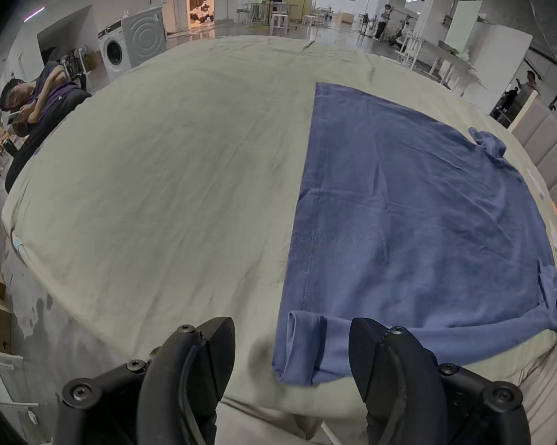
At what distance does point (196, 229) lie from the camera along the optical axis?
0.173m

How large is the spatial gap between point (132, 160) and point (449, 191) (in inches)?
17.25

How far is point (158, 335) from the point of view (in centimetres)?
12.5

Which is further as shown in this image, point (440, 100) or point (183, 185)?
point (440, 100)

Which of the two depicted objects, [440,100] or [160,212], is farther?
[440,100]

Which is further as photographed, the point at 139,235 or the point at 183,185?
the point at 183,185

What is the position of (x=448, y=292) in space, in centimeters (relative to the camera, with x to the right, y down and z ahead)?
(16.8, 6.9, 14.3)

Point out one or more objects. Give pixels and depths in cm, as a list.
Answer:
- blue short-sleeved shirt (413, 222): 18.2 cm

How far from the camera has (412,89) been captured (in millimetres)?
434

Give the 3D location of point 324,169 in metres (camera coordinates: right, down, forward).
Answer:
(0.050, -0.059, 0.213)

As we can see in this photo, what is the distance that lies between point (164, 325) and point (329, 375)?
0.133 m

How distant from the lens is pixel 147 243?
16.4 cm

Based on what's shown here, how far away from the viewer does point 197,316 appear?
13.6cm

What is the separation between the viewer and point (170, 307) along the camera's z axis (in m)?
0.138

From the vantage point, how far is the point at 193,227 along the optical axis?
17.4 cm

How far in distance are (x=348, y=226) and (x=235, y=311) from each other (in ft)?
0.403

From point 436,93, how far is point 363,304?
834mm

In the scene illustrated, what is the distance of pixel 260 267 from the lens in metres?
0.158
